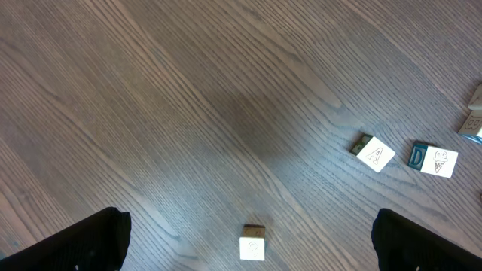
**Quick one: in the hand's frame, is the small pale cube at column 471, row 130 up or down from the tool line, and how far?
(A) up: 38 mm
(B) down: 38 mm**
B

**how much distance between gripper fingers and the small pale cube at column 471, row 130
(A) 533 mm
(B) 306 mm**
B

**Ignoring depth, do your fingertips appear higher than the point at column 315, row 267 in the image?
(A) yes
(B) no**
A

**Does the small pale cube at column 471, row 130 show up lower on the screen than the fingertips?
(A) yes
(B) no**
B

